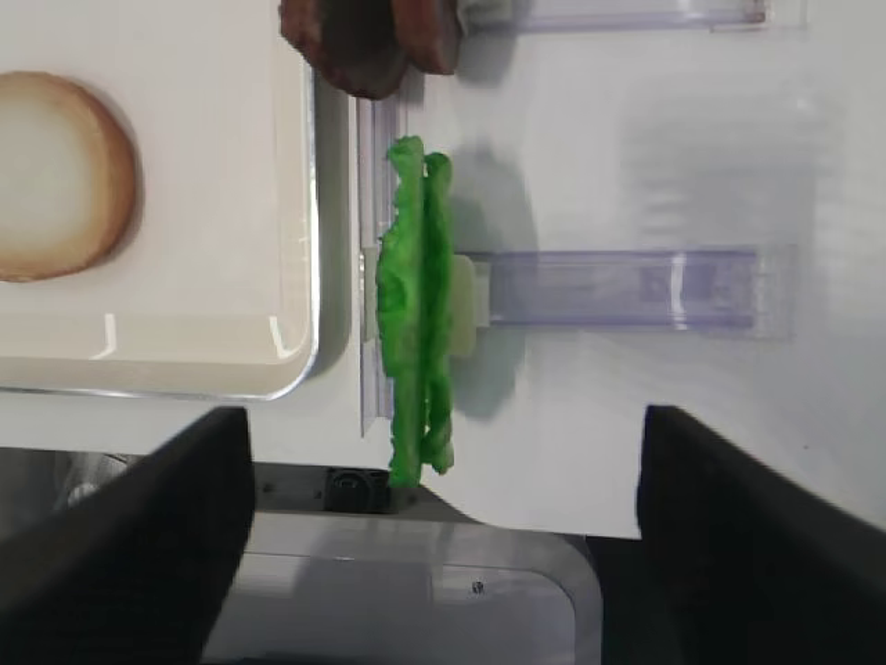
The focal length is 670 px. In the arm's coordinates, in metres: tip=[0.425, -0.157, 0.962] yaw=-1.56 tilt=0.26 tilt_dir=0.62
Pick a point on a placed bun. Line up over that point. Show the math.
Placed bun: at (65, 153)
Spot straight below the gripper: (505, 300)
Error right in the image ≈ -0.195 m
Error up in the image ≈ 0.063 m
Image right, in the arm's axes = (cos(yaw), sin(yaw)) = (cos(-1.56), sin(-1.56)) = (0.011, -1.000)
Image up, in the arm's axes = (-sin(yaw), cos(yaw)) = (1.000, 0.011)
Move = error right × image right + error up × image up = -0.195 × (0.011, -1.000) + 0.063 × (1.000, 0.011) = (0.061, 0.196) m
Goal = tip + move = (0.425, -0.157) + (0.061, 0.196) = (0.486, 0.039) m
Distance to move = √(0.061² + 0.196²) = 0.205 m
Already lined up (within 0.02 m)? 0.205 ≥ 0.02, so no
